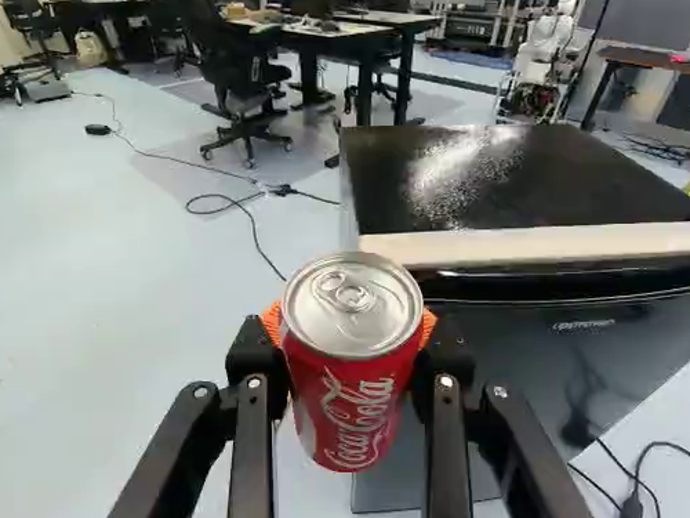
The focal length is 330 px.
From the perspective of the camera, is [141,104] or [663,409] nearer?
[663,409]

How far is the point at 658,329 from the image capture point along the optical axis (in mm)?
384

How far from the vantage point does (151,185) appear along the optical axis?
6.482ft

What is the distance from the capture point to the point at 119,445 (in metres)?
0.912

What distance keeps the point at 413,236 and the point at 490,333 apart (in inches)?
5.30

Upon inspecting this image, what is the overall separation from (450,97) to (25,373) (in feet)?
12.832

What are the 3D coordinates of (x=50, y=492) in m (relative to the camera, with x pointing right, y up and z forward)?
(-0.745, -0.590, 0.823)

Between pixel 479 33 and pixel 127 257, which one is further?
pixel 479 33

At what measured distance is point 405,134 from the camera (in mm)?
601

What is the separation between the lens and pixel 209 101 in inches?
126.89

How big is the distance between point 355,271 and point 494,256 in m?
0.251

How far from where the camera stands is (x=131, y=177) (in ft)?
6.724

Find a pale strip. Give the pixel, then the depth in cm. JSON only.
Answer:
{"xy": [549, 246], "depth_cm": 35.9}

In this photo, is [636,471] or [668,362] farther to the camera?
[636,471]

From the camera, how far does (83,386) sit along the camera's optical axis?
1037 mm

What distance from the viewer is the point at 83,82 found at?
147.12 inches

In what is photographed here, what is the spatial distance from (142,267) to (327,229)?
850 mm

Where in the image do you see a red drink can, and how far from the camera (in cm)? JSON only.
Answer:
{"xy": [352, 381], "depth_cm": 12.8}

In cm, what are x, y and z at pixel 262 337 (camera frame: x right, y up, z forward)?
(-3.6, -3.5, 14.7)
